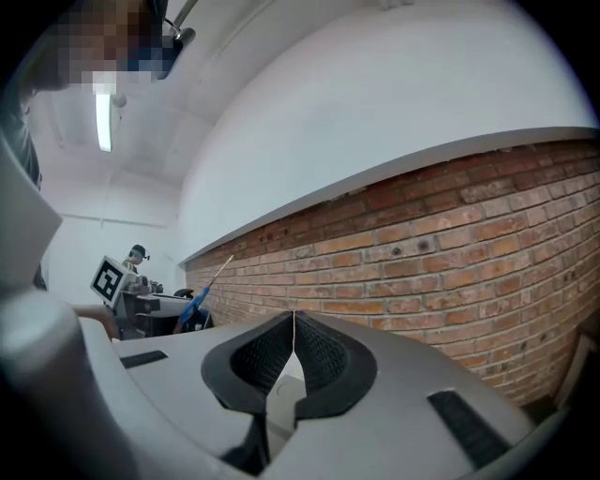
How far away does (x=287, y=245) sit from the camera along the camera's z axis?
68.6 cm

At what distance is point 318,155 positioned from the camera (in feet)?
1.452

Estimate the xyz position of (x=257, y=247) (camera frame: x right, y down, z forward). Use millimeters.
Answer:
(-244, 41, 832)

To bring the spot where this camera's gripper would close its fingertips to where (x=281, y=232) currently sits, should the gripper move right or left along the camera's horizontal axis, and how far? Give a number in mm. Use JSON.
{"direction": "left", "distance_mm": 76}

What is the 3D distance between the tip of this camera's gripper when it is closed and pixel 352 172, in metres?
0.393

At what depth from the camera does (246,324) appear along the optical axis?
83mm

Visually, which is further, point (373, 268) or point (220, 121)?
point (220, 121)

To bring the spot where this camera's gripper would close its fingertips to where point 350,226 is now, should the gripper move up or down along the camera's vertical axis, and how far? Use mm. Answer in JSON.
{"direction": "up", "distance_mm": 104}

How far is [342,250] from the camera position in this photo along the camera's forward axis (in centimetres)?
51.7

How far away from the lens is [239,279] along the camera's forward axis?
93.5cm

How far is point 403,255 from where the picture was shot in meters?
0.387

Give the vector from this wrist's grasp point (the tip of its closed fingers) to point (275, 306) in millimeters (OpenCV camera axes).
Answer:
(-113, 297, 600)

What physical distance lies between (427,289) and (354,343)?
464 millimetres

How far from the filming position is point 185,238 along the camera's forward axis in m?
1.657

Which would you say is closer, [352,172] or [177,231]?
[352,172]

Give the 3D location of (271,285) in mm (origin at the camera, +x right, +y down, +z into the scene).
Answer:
(-142, 243, 734)

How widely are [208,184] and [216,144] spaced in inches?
19.48

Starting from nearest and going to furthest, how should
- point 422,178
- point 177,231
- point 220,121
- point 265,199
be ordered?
1. point 422,178
2. point 265,199
3. point 220,121
4. point 177,231

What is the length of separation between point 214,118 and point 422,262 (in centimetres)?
246.9

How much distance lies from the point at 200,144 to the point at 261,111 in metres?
1.764

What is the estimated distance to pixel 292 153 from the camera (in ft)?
1.692

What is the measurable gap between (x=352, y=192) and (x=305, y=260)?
0.341m

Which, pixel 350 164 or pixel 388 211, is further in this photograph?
pixel 388 211

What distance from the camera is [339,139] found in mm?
396

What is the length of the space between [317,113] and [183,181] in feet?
10.850

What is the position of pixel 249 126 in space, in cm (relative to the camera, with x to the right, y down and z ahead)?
(-32.9, -78.3, 79.0)

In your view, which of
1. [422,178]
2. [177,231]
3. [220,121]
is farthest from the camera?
[177,231]
